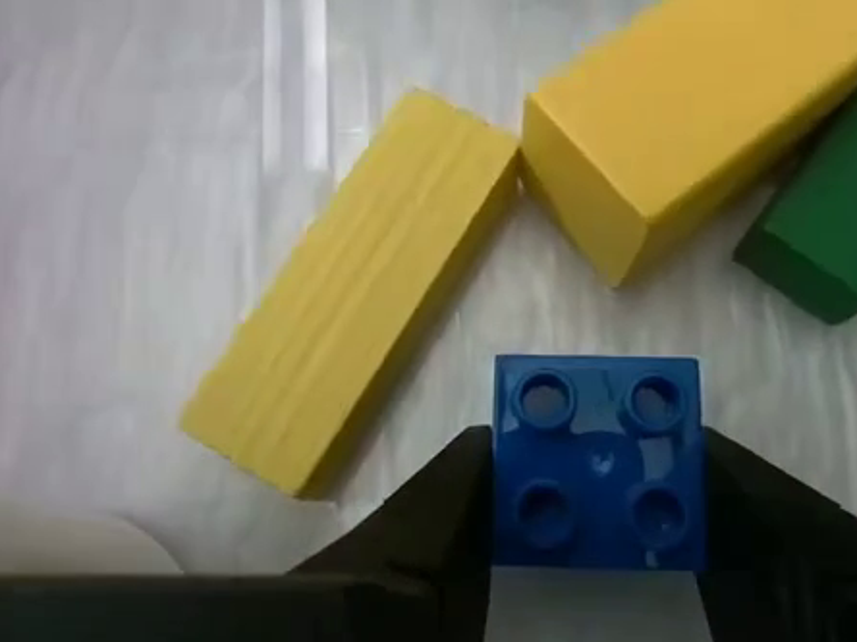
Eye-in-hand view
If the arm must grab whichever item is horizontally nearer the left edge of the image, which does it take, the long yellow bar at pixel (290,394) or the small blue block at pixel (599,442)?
The long yellow bar

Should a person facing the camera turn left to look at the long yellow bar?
No

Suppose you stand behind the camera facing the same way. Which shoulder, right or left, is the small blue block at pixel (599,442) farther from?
Left

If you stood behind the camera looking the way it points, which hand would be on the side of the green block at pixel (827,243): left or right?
Right

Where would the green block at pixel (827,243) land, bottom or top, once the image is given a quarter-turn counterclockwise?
Top

